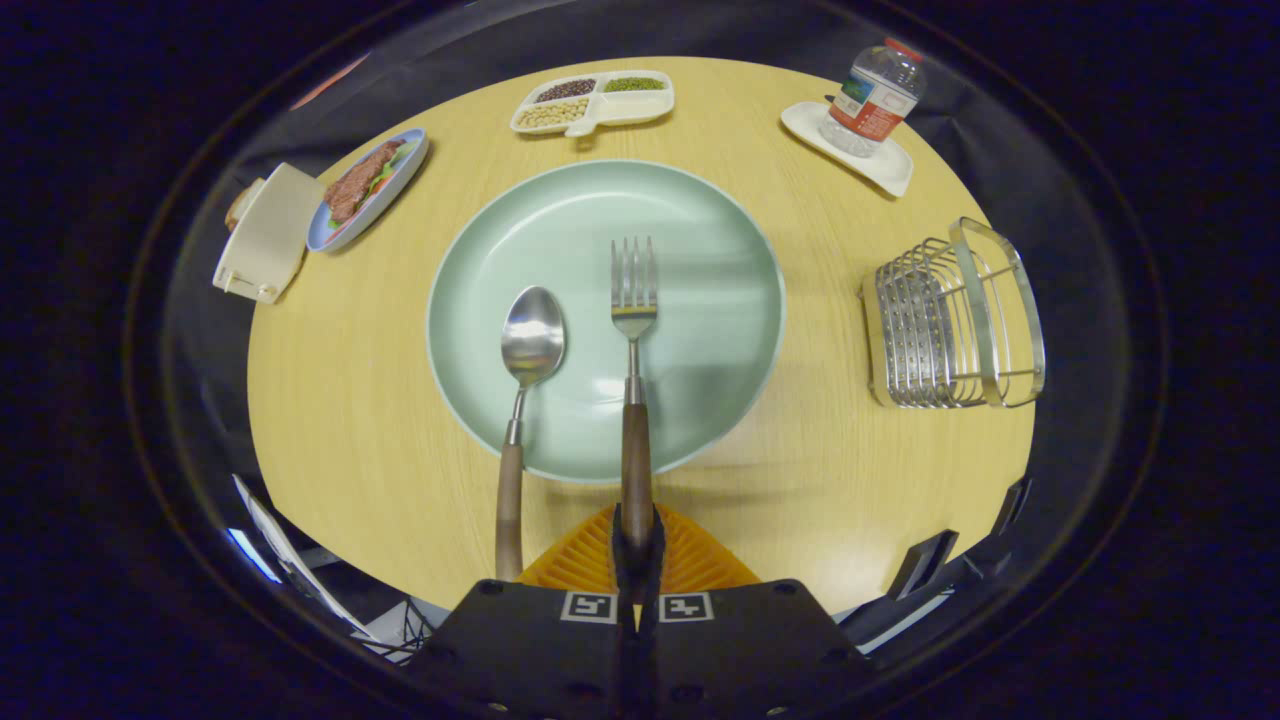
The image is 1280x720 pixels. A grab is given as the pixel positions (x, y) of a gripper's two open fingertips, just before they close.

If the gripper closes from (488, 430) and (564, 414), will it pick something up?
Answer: No

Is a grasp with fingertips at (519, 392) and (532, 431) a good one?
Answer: No

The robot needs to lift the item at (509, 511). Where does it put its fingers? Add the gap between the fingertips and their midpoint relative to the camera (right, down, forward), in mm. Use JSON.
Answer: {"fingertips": [[503, 421], [551, 423]], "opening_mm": 29, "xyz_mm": [-66, 35, 163]}

